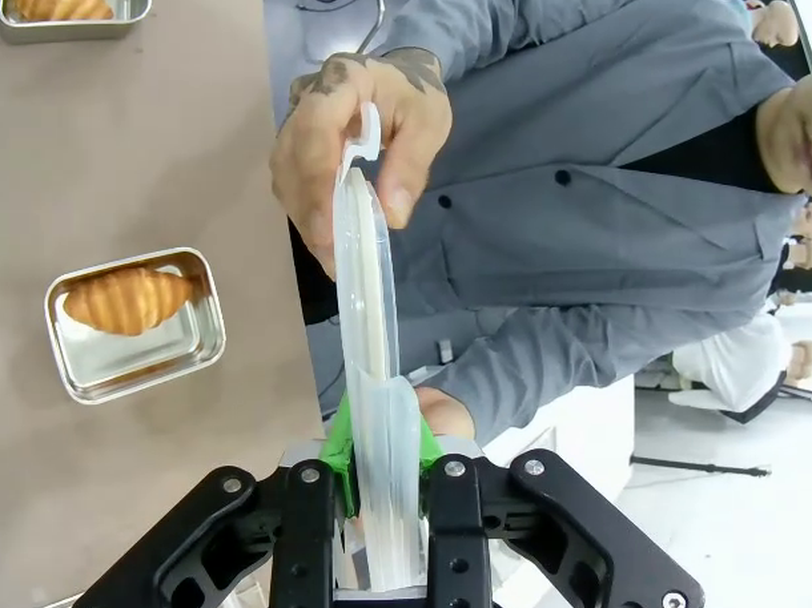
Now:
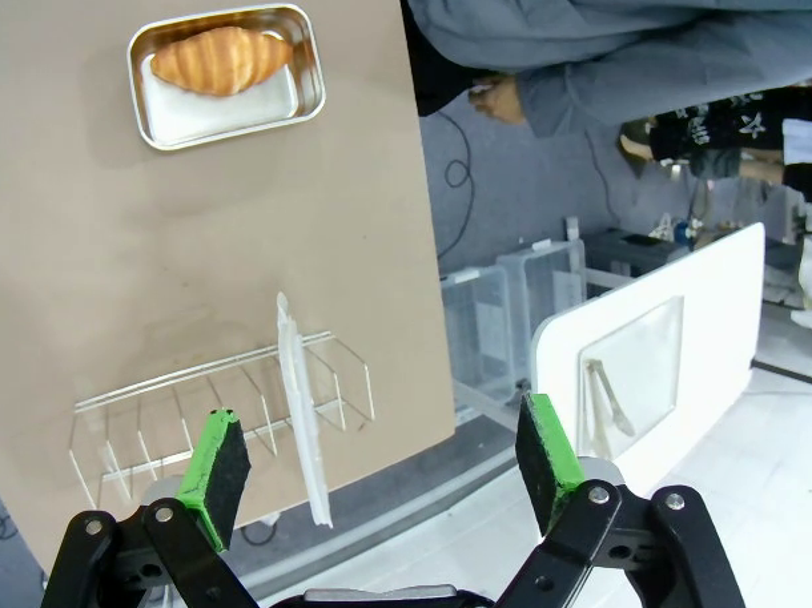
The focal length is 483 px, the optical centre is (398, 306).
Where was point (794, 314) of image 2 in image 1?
[671, 396]
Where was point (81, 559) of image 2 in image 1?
on the gripper
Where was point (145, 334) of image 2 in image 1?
[84, 554]
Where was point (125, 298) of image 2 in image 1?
[62, 524]
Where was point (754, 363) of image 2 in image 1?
[633, 459]
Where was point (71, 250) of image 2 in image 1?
[7, 482]
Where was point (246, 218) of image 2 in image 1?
[162, 449]
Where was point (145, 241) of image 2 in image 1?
[74, 474]
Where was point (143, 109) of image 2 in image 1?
[58, 349]
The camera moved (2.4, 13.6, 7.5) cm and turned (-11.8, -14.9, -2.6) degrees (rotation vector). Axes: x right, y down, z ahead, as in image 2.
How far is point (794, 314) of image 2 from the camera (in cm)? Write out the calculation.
Match in image 1: (671, 396)
Lens distortion: too large to triangulate
Depth ≈ 324.8 cm
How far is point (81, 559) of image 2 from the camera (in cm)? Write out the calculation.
Match in image 1: it moves with the camera, so can't triangulate
Depth ≈ 7.2 cm
